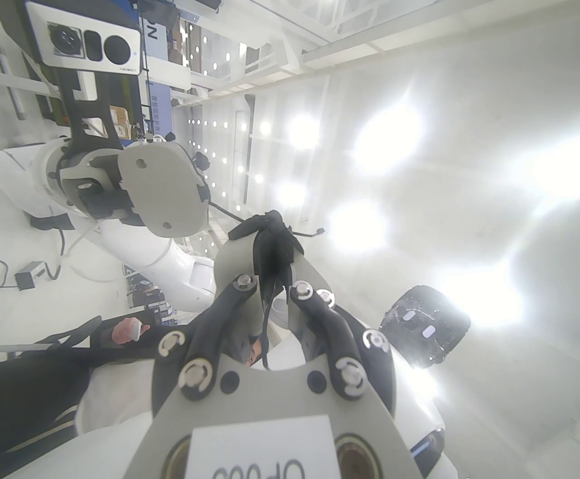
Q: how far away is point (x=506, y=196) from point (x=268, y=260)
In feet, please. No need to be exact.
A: 11
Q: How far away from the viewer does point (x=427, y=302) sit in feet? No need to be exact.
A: 2
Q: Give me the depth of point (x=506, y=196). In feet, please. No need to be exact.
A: 7
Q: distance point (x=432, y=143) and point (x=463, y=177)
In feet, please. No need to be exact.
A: 2
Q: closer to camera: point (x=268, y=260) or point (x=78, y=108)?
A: point (x=268, y=260)
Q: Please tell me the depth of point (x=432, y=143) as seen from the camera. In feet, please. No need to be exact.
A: 9
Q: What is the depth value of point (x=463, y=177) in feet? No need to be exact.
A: 8
